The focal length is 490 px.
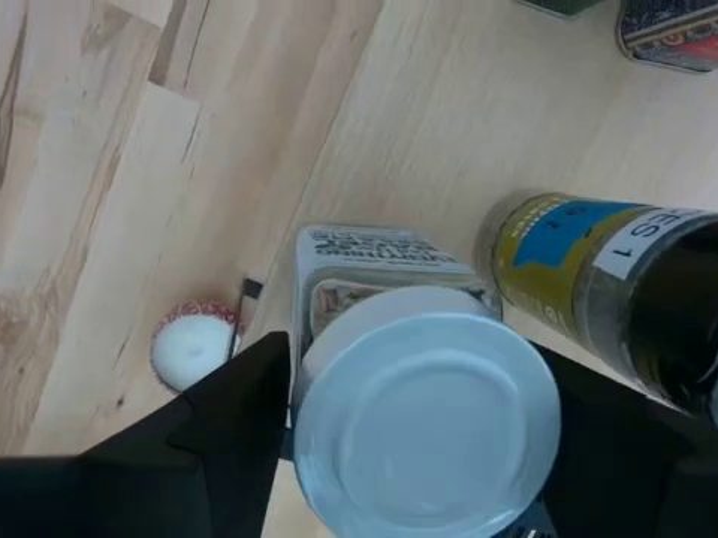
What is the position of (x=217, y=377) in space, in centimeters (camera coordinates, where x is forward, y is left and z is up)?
(8.0, 2.4, -1.8)

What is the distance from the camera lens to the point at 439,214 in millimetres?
183

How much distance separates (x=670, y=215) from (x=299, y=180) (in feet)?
0.773

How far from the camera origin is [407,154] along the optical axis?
176mm

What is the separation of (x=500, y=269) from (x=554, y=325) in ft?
0.105

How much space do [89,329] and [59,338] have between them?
0.020m

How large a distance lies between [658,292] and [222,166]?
264 mm

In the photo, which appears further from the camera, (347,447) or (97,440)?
(97,440)

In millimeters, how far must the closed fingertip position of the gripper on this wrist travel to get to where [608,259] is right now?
56

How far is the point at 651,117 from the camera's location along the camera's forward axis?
18.9cm

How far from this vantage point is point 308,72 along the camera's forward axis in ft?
0.991

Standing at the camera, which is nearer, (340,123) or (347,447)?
(347,447)

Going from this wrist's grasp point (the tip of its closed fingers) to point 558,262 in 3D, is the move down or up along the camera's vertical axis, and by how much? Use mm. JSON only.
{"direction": "up", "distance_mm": 21}

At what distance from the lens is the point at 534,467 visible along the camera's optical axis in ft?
0.264

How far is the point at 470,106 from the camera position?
0.576 feet

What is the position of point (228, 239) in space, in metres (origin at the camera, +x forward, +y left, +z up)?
(0.318, 0.086, 0.019)

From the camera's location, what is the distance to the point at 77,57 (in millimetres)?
279

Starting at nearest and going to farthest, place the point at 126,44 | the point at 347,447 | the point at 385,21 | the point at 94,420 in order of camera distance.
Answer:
the point at 347,447
the point at 385,21
the point at 126,44
the point at 94,420

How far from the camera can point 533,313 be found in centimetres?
15.6

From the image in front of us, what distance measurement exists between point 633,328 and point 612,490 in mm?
48

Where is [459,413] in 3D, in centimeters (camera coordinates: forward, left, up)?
(7.6, -1.6, -2.3)

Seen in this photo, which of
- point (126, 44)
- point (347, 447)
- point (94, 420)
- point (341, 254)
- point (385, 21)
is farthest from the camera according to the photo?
point (94, 420)

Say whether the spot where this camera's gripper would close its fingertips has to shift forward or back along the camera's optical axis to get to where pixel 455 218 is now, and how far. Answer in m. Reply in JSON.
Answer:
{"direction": "forward", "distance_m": 0.075}

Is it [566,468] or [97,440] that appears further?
[97,440]

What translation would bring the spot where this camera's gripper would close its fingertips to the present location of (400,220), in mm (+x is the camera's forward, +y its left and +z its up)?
(72, -6, 37)

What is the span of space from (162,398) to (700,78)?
0.349 metres

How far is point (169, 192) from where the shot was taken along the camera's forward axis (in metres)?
0.304
